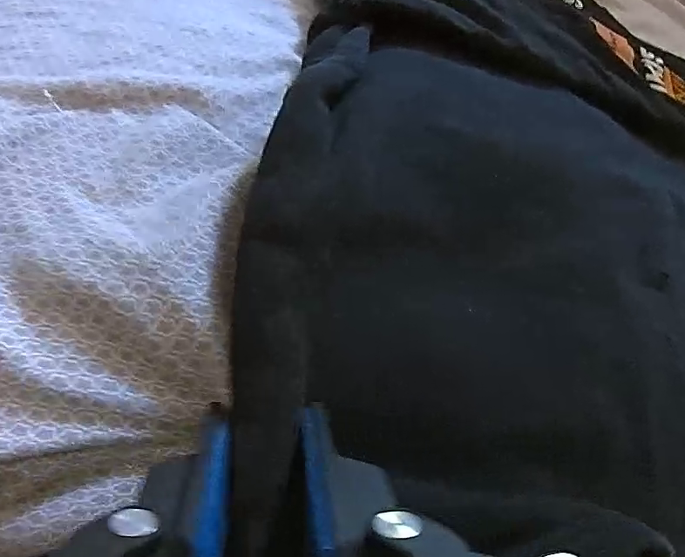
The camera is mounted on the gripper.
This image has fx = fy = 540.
Input: Which one's nearer, point (127, 20) or the black T-shirt seen at (508, 279)?
Output: The closer one is the black T-shirt seen at (508, 279).
Input: Distance from camera: which is greater, point (640, 324) or point (55, 100)?
Output: Point (640, 324), it's more distant.
Input: Which is closest to the camera between point (112, 336) and point (154, 542)?
Output: Going with point (154, 542).
